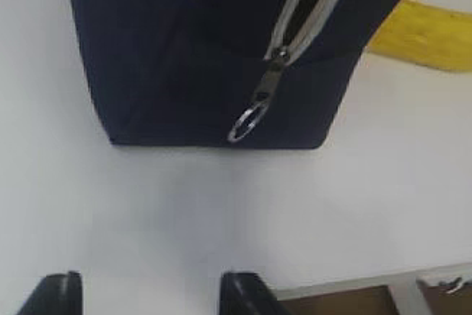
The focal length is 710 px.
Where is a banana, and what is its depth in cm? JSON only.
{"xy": [425, 35], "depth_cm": 49.4}
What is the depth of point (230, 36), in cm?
32.6
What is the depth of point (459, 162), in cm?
47.4
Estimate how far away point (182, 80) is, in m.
0.346
